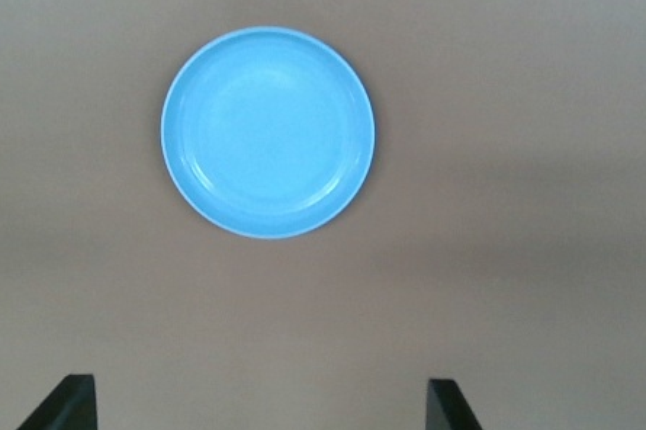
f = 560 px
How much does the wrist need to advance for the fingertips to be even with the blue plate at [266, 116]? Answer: 0.385 meters or so.
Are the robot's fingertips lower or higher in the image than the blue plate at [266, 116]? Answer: The robot's fingertips are lower in the image.
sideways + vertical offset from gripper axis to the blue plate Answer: Shift it 0.022 meters left and 0.081 meters up.
